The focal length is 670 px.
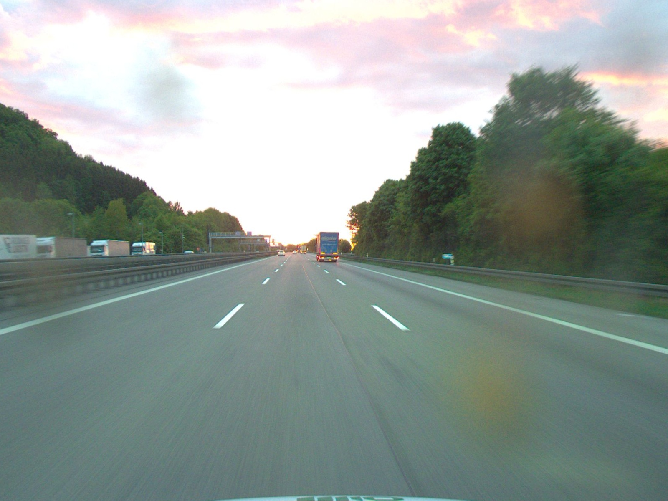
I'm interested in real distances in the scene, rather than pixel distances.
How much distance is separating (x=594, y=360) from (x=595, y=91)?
114ft

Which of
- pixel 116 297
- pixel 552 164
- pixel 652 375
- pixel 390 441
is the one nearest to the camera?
pixel 390 441

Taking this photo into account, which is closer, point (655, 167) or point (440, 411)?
point (440, 411)

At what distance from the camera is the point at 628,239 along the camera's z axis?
28549mm

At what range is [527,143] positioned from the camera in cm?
4043

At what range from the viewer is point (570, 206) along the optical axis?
34.9 metres

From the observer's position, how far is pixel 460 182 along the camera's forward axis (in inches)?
2402

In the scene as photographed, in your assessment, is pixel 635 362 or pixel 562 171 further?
pixel 562 171

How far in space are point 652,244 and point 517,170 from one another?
51.7 ft

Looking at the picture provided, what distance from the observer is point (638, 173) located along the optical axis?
2843 cm

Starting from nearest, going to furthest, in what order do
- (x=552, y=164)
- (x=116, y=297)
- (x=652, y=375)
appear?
(x=652, y=375) < (x=116, y=297) < (x=552, y=164)

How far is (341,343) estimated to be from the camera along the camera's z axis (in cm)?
1136

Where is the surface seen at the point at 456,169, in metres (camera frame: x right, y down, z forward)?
(10.95, -6.96, 60.77)

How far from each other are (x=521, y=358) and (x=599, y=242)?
2244 cm

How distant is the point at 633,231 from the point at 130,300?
20.3 metres

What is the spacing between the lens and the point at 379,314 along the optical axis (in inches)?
665

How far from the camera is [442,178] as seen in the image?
2408 inches

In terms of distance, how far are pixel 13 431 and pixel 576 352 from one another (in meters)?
8.33

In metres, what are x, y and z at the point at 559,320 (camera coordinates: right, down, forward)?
(5.26, 1.56, 15.92)

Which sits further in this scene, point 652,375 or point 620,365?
point 620,365

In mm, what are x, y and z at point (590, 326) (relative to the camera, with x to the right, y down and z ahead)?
(5514, 1561, 14663)

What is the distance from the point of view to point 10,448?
522 centimetres

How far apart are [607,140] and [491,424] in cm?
3018
